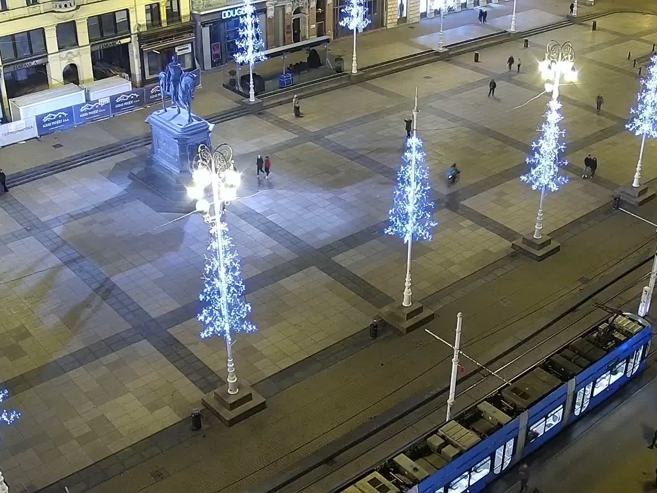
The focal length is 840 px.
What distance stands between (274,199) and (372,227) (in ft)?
18.9

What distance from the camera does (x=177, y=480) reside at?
2734 cm

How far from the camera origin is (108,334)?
33.8m

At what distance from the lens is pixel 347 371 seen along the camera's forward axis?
32.0m

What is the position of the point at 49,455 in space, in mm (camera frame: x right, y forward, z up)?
(-9353, 28236, -6989)

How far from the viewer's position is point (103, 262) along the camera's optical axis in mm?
38271

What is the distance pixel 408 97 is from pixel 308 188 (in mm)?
15308

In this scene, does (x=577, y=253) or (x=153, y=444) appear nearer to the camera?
(x=153, y=444)

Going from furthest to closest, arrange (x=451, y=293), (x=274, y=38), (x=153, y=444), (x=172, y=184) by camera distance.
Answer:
1. (x=274, y=38)
2. (x=172, y=184)
3. (x=451, y=293)
4. (x=153, y=444)

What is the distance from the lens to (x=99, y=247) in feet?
129

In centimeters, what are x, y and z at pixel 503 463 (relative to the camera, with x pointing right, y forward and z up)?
(563, 2689, -698)

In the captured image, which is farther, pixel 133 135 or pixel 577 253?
pixel 133 135

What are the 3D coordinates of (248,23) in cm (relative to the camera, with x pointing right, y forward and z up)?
(-509, 5367, 1422)

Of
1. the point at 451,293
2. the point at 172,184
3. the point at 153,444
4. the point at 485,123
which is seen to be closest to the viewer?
the point at 153,444

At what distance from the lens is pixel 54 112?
50.4 meters

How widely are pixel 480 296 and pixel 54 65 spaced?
3125 cm

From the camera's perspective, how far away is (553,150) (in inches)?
1529

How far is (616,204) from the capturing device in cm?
4340

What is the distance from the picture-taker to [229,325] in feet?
104

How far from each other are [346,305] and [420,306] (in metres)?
3.28

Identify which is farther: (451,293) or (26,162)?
(26,162)

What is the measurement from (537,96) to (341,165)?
57.5ft

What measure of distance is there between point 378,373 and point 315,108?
2702 centimetres
